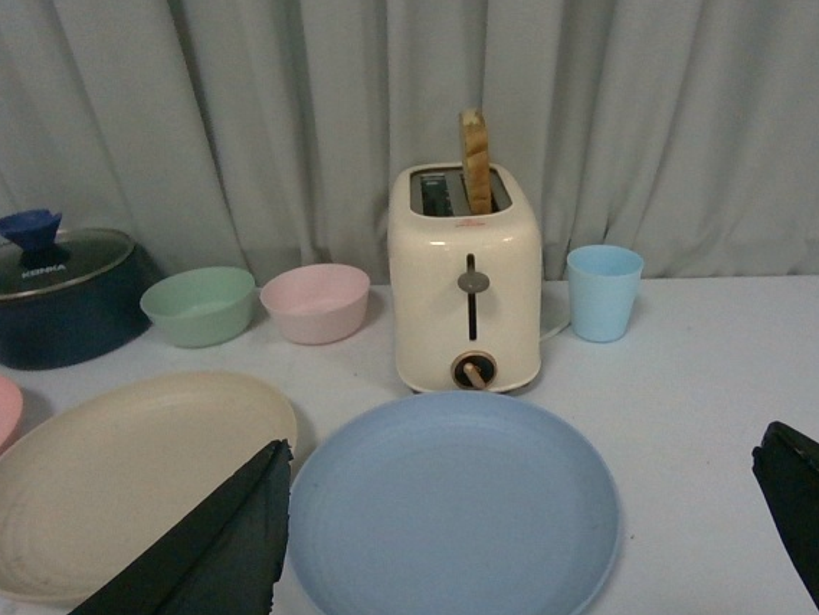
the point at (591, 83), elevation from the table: 24.0cm.
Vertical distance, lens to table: 33.3cm.
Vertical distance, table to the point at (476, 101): 22.4cm.
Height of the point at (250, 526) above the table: 26.8cm.
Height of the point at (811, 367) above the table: 0.0cm.
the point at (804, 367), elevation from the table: 0.0cm.
